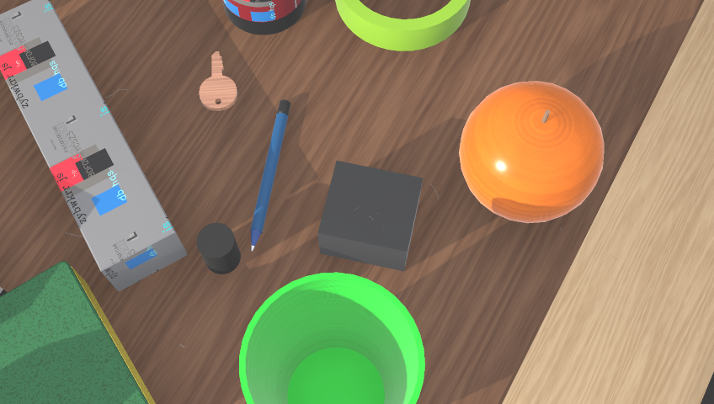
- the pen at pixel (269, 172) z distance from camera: 0.530 m
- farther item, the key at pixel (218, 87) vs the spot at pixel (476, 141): The key at pixel (218, 87)
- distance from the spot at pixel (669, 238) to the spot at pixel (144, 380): 1.204 m
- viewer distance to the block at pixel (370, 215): 0.489 m
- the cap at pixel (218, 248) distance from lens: 0.487 m
